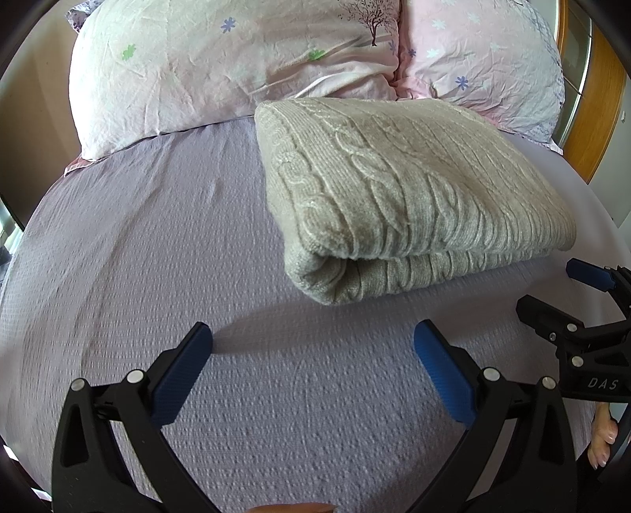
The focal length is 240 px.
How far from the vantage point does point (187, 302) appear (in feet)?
0.407

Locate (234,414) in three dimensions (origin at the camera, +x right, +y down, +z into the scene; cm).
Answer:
(-3.3, 6.7, 9.0)

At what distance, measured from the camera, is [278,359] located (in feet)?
0.353

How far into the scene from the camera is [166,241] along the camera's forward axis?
15.1cm

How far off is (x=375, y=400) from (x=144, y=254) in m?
0.169

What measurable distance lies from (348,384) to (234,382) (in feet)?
0.172

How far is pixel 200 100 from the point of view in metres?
0.238

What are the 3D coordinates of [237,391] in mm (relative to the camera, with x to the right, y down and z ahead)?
(-32, 58, 97)

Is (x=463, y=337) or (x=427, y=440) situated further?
(x=463, y=337)

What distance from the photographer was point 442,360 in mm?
79

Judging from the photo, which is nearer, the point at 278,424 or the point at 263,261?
the point at 278,424

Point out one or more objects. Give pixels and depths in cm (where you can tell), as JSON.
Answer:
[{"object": "beige cable-knit sweater", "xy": [398, 190]}, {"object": "lilac bedsheet", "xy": [158, 245], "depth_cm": 14.9}]

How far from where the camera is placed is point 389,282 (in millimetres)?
113

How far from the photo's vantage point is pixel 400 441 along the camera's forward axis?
0.081 m

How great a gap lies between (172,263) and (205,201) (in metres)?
0.060

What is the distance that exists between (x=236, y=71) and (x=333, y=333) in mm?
310

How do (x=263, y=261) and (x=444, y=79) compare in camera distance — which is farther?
(x=444, y=79)

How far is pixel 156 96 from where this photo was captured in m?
0.212
